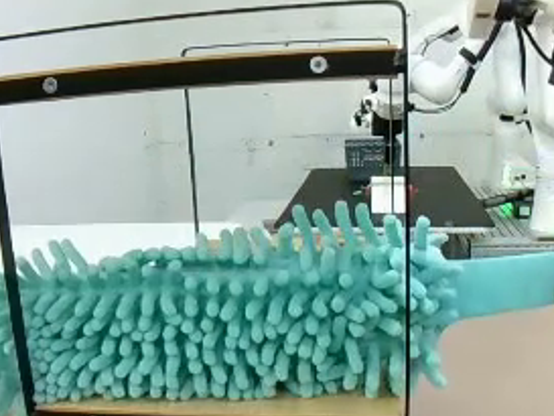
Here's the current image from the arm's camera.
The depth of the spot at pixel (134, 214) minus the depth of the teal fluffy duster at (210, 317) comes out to 2.96 meters.
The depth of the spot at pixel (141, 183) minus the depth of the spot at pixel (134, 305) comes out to 3.06 meters.
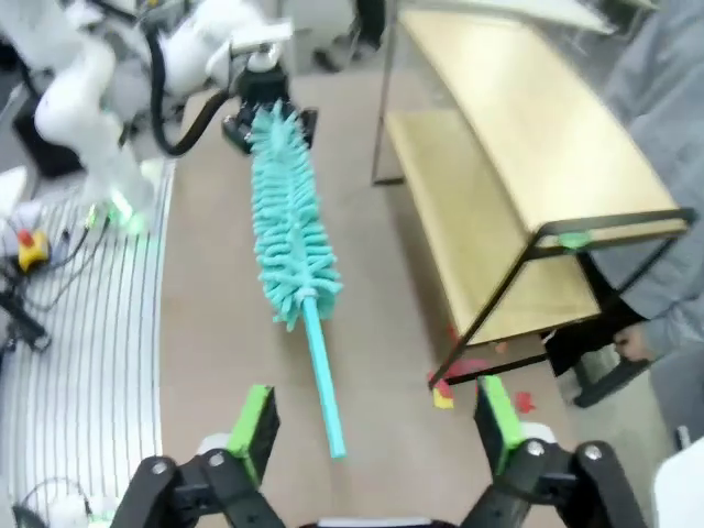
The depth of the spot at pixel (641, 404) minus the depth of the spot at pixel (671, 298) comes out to 0.76 meters.
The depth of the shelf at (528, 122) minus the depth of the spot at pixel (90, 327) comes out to -0.39 meters.
